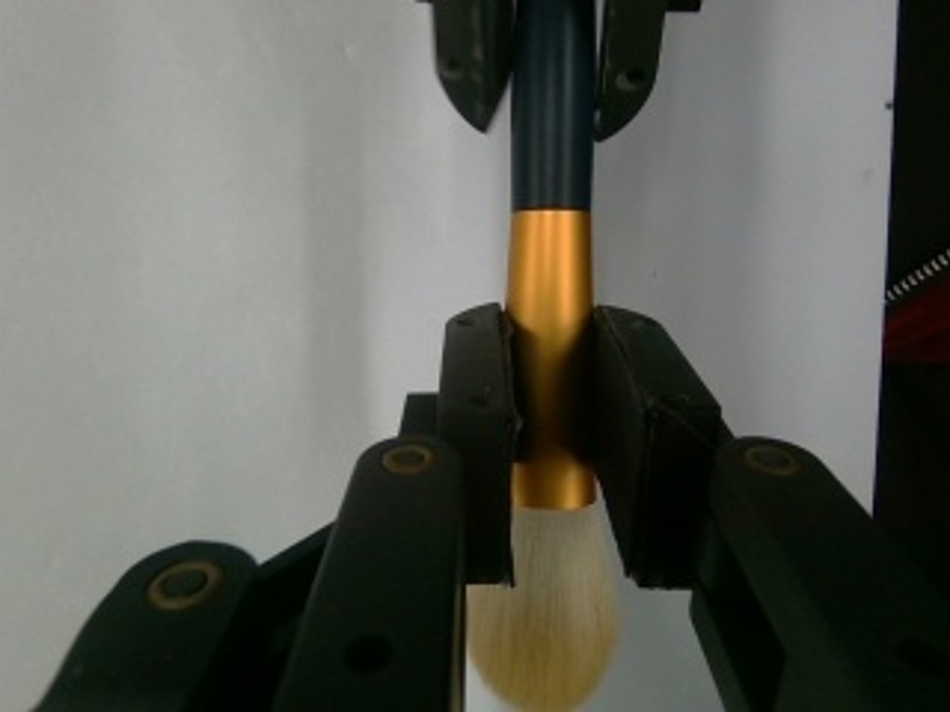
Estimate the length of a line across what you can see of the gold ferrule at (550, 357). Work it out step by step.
Actual size ≈ 4.0 cm
Edges: (549, 211), (553, 508)
Size in pixels = √((553 - 549)² + (508 - 211)²) = 297 px
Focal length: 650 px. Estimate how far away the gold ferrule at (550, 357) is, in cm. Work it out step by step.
Distance = focal length × actual size / size in pixels = 650 × 4.0 / 297 = 8.8 cm
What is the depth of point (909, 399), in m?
0.23
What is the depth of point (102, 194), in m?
0.17
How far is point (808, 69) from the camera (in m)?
0.18
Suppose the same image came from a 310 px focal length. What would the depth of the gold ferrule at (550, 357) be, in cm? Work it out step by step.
Distance = focal length × actual size / size in pixels = 310 × 4.0 / 297 = 4.2 cm
